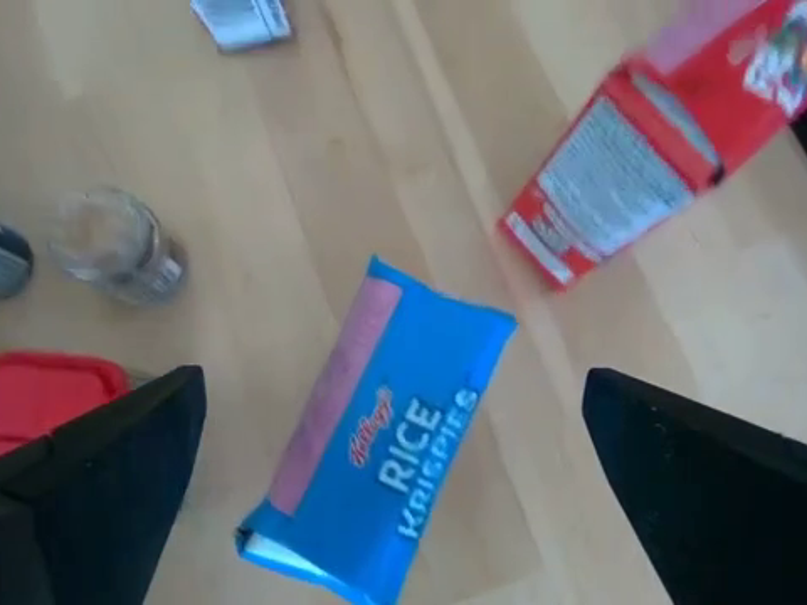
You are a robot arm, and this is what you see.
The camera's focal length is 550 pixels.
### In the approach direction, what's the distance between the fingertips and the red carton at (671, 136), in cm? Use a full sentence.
Measured along the approach axis, the fingertips are short of the red carton at (671, 136) by 4.6 centimeters.

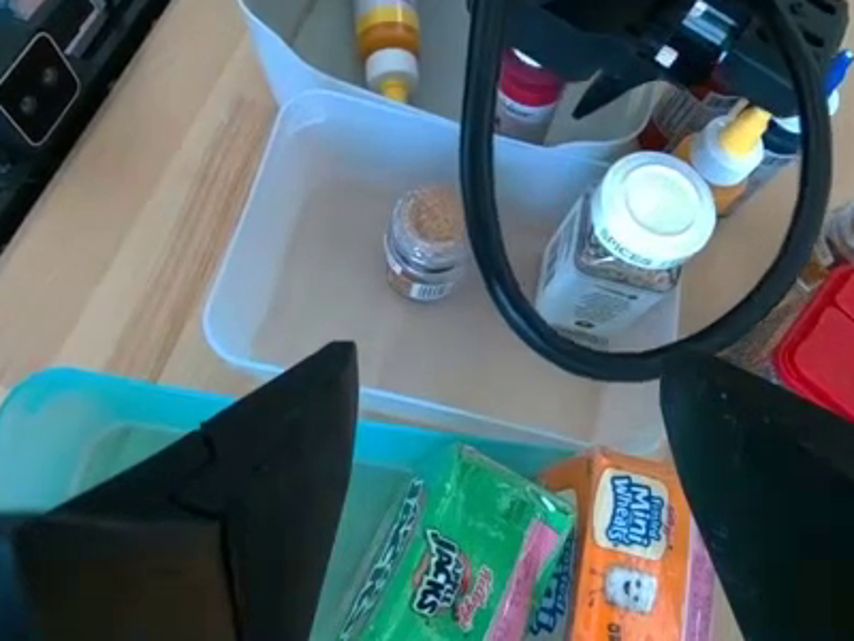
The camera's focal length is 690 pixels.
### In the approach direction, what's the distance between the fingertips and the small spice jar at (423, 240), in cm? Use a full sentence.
Measured along the approach axis, the fingertips are short of the small spice jar at (423, 240) by 18.0 centimeters.

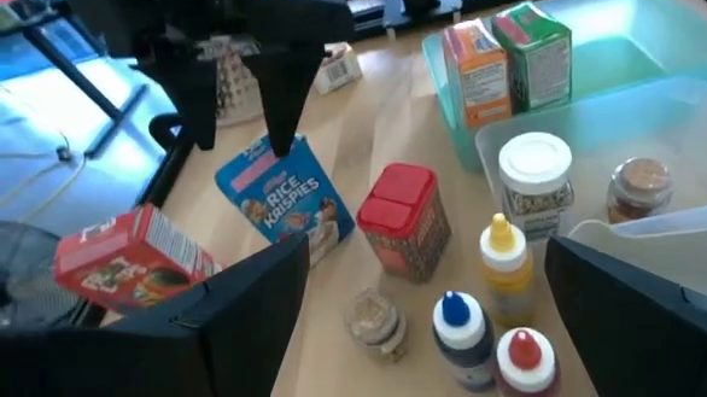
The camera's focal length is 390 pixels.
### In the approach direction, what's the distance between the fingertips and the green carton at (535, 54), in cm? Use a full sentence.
Measured along the approach axis, the fingertips are short of the green carton at (535, 54) by 23.6 centimeters.

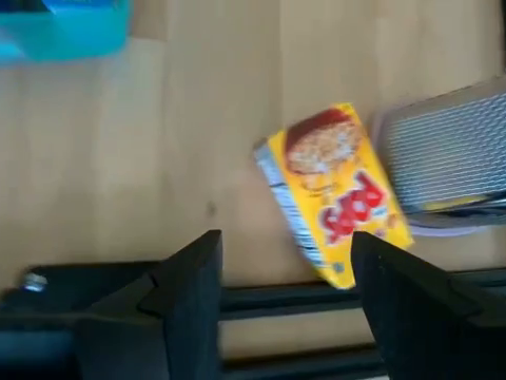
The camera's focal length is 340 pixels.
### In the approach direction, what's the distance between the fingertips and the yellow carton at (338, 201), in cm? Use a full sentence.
Measured along the approach axis, the fingertips are short of the yellow carton at (338, 201) by 13.3 centimeters.

